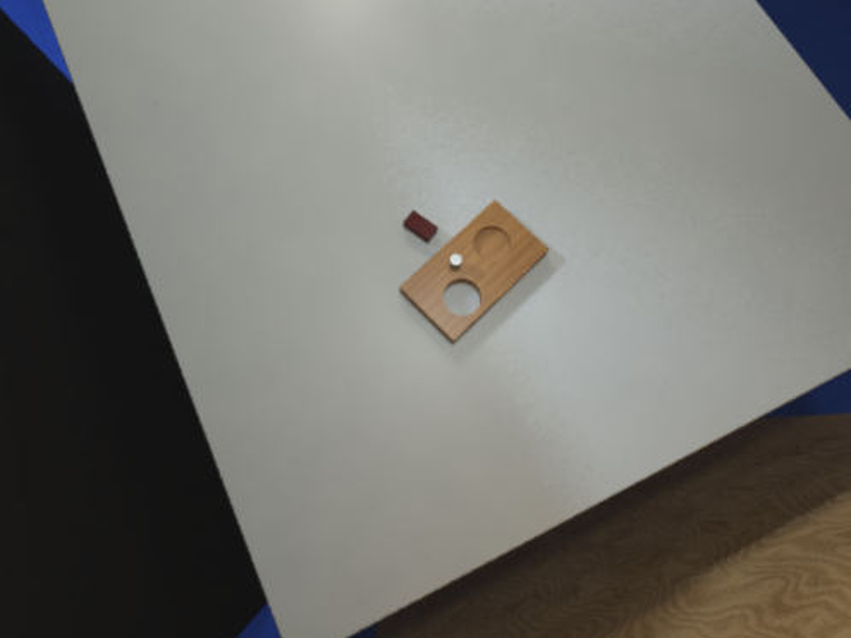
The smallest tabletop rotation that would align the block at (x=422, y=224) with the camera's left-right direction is 37 deg.
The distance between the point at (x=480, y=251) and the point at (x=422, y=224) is 7.8 centimeters.
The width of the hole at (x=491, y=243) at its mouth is 4.5 centimeters.
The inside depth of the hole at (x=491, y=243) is 0.5 centimeters.
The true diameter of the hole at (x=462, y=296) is 4.5 centimeters.
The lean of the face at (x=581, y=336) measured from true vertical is 90 deg.
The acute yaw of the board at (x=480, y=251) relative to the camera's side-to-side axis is 44 deg.
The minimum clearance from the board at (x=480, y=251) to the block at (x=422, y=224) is 1.9 centimeters.
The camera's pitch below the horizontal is 77 deg.
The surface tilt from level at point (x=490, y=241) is 0 deg.
